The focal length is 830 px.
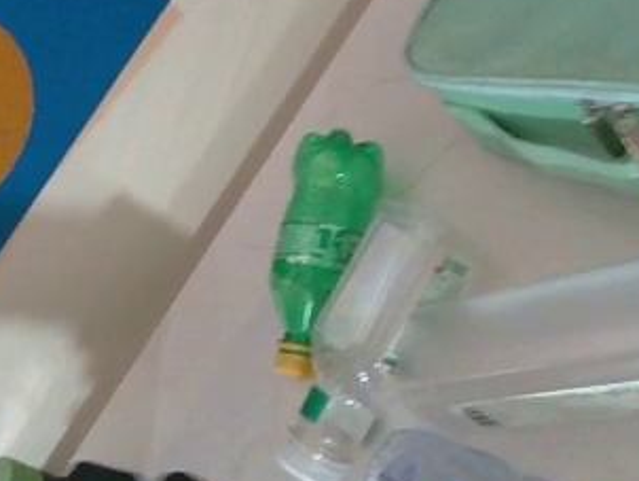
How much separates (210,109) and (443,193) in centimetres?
29.1

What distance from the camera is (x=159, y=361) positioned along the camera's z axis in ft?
2.230

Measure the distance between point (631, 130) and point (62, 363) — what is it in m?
0.546

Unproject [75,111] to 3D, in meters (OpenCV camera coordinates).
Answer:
(-0.204, -0.107, 0.690)

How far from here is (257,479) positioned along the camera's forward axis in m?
0.529

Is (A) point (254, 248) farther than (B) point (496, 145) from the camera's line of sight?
Yes

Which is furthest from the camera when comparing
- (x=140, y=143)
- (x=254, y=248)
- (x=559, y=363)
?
(x=140, y=143)

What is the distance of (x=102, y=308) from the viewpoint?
74.9 cm

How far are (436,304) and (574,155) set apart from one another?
0.332 feet

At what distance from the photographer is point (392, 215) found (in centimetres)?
46.8

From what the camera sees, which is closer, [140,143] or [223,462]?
[223,462]

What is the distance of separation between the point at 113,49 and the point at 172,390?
287mm

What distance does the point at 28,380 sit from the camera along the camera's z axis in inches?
28.66

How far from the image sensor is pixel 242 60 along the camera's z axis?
76.1cm

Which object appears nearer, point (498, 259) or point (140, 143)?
point (498, 259)

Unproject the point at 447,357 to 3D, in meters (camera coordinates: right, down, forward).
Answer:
(0.063, 0.057, 0.409)

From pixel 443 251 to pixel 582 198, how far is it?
86 millimetres

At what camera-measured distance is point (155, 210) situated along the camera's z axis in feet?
2.467

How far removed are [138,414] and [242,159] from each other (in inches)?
10.15

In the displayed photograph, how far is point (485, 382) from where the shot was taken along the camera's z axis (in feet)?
1.265

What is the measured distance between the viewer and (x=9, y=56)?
0.652 m

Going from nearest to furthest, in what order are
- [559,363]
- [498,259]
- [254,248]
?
[559,363]
[498,259]
[254,248]

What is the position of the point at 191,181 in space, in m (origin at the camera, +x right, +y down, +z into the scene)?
(-0.118, -0.054, 0.764)
